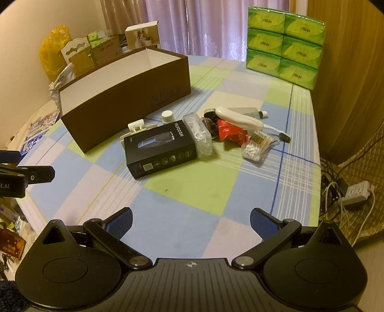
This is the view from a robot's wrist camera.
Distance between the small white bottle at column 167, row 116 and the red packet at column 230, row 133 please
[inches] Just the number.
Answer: 5.5
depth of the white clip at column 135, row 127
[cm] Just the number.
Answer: 36.5
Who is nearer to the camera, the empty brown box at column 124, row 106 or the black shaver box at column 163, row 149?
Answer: black shaver box
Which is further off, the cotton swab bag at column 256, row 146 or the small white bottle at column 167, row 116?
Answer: small white bottle
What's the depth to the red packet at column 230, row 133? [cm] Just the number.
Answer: 33.8
